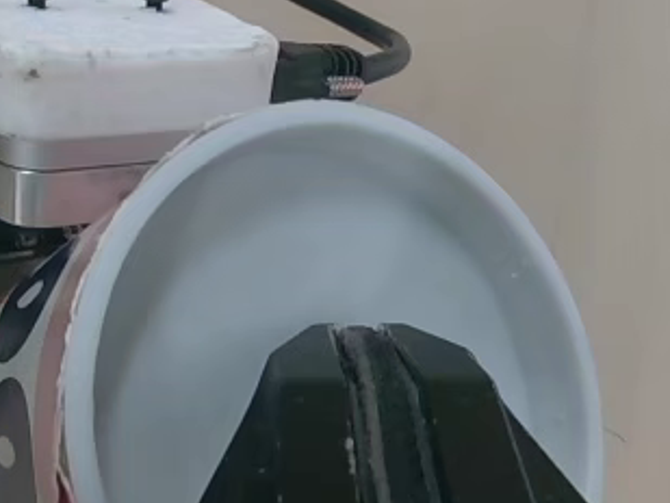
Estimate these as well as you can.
the surface at column 478, row 317 compared to the surface at column 228, row 44, nearer	the surface at column 478, row 317
range to the surface at column 96, row 102	0.123 m
camera depth of the surface at column 406, row 126	0.103 m
the surface at column 278, row 178 camera distance	0.101 m
the surface at column 543, row 376 camera range	0.115 m
camera-to-surface at column 72, row 68 distance	0.120 m
